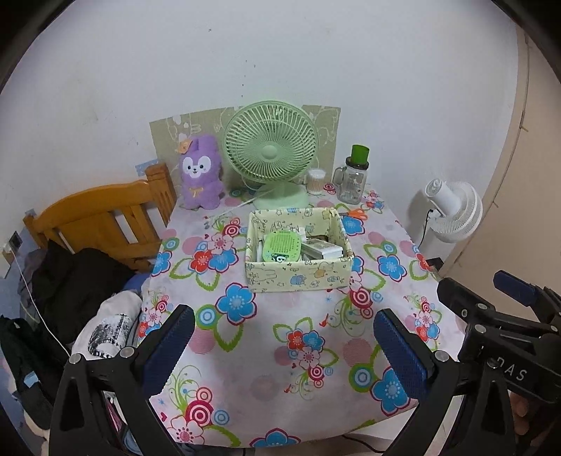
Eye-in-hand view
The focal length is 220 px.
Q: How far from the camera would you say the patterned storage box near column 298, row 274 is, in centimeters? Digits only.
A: 39.0
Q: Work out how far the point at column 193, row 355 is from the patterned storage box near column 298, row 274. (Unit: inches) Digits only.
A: 9.9
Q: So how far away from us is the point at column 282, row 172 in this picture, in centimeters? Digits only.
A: 48.1
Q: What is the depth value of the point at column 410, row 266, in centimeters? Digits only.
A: 48.7
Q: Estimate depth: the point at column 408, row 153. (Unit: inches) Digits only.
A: 27.7
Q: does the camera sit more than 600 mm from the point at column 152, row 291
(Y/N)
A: N.
